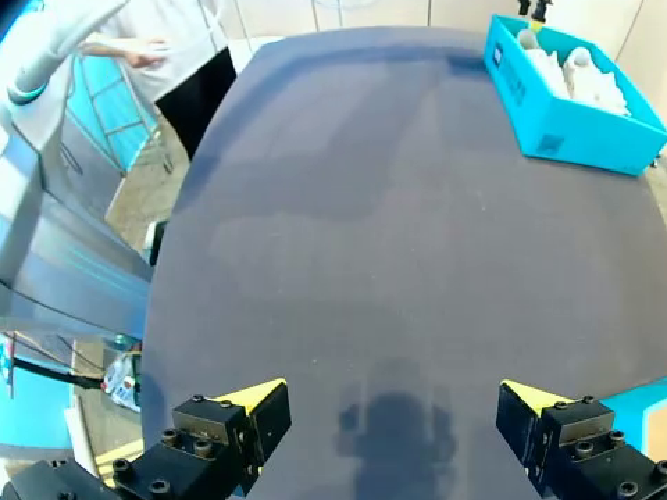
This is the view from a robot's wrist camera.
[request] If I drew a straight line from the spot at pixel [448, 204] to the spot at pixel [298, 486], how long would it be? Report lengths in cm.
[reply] Roughly 43.5 centimetres.
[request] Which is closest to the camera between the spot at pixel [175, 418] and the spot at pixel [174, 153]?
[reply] The spot at pixel [175, 418] is nearer.
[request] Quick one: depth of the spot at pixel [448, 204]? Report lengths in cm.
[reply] Roughly 39.3 centimetres.
